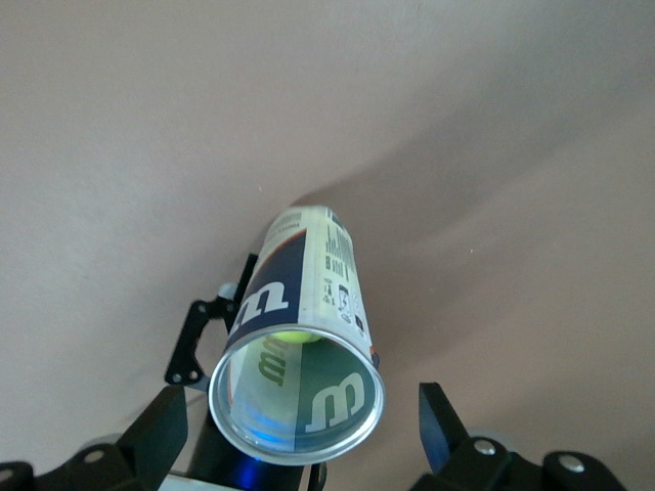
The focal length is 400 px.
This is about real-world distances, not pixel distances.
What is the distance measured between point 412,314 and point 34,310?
0.354m

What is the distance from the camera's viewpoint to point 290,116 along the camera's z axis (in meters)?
0.315

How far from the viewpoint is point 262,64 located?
301 mm

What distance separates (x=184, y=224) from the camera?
0.338m

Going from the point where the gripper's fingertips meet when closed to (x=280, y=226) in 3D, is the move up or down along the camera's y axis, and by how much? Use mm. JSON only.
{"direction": "up", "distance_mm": 75}

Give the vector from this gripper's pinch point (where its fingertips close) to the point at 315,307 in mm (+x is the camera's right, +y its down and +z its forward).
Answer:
(4, -33, 12)

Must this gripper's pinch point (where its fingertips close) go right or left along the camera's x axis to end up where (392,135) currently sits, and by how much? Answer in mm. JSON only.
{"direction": "right", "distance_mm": 62}

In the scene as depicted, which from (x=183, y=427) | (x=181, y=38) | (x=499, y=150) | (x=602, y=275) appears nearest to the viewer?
(x=183, y=427)

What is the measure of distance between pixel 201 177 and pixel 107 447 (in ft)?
0.821

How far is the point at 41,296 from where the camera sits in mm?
357

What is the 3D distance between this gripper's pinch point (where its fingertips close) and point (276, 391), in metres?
0.058

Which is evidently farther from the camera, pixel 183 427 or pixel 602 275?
pixel 602 275

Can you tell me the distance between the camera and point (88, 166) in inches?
12.51

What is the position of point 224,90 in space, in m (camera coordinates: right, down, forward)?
(-0.082, -0.122, 0.306)

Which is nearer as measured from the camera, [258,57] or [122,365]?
[258,57]

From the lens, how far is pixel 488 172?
0.336m

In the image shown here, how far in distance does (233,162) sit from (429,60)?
0.569 ft

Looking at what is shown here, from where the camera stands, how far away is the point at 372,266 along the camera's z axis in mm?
364

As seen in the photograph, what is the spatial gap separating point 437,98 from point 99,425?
1.508 ft

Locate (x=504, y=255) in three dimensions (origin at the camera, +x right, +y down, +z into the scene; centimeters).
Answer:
(16.1, 0.7, 36.4)

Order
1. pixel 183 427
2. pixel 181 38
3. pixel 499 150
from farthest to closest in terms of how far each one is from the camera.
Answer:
pixel 499 150
pixel 181 38
pixel 183 427

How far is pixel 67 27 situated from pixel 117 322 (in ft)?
0.808

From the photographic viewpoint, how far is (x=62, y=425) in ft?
1.349

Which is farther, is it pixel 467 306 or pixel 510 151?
pixel 467 306

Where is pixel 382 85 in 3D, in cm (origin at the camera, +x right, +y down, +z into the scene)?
(4.1, -12.7, 30.9)

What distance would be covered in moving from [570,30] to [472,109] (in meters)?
0.089

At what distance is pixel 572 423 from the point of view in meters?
0.436
